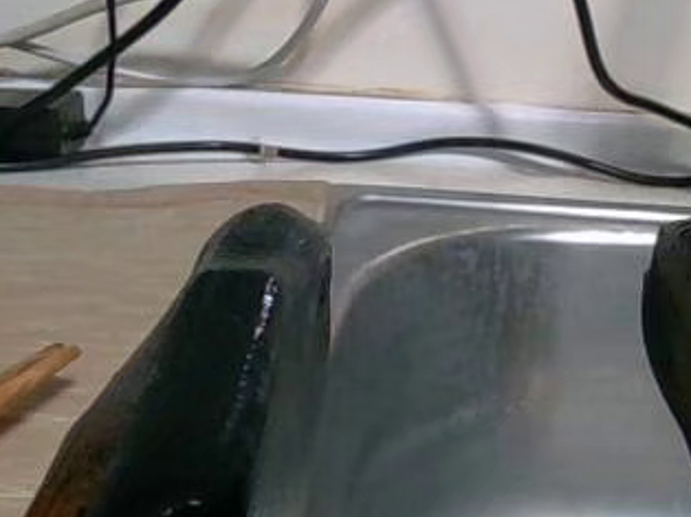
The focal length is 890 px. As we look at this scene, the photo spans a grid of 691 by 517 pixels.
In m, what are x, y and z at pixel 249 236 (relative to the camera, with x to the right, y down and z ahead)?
(-0.010, -0.002, 0.090)

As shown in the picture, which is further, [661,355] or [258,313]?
[661,355]

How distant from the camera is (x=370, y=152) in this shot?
498 millimetres

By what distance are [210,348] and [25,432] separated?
17.2 cm

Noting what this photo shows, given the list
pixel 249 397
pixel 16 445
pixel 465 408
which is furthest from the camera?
pixel 465 408

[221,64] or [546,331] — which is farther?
[221,64]

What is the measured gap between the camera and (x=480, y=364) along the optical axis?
0.41 m

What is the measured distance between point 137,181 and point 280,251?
0.38 m

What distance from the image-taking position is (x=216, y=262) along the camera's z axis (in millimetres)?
83

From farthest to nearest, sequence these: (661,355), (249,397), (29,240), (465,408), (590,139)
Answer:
(590,139), (465,408), (29,240), (661,355), (249,397)

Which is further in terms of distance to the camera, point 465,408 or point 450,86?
point 450,86

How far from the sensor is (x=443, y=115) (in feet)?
1.65

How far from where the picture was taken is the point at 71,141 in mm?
480

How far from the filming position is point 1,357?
0.27 meters

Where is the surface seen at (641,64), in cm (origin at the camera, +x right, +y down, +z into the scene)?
(17.0, -11.1, 48.8)

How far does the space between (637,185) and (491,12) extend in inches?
5.02

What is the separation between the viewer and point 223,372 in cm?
6.8

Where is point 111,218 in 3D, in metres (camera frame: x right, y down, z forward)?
(-0.100, -0.018, 0.386)

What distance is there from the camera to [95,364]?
0.854ft

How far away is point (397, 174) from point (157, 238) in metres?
0.16

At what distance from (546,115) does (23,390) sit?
0.35 m

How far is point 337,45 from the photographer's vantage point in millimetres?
502

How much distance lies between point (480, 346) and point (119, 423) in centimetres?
35.1
